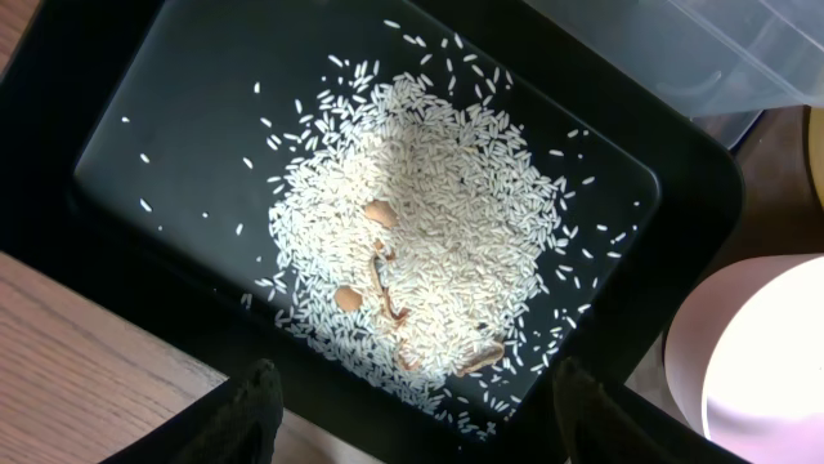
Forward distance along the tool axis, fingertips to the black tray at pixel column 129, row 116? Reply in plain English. Ignoring sideways offset, the black tray at pixel column 129, row 116 is ahead of the fingertips along the gripper's pointing direction by 125 millimeters.
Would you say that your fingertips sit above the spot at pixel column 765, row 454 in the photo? Yes.
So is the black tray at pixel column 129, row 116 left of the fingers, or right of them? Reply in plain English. The black tray at pixel column 129, row 116 lies to the gripper's left.
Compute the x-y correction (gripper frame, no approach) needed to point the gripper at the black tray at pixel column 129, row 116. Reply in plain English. In the end effector's frame, pointing the fingers straight at the black tray at pixel column 129, row 116 calls for a shift of 132 millimeters to the left and 36 millimeters up.
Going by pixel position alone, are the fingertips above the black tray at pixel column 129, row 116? No.
